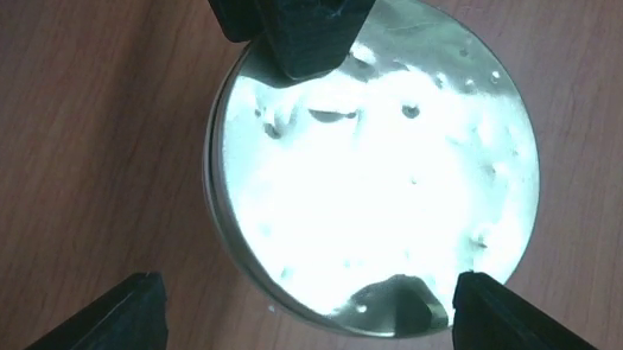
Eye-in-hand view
Robot, is the round metal lid under 7 cm from your finger tips?
A. No
B. Yes
=> B
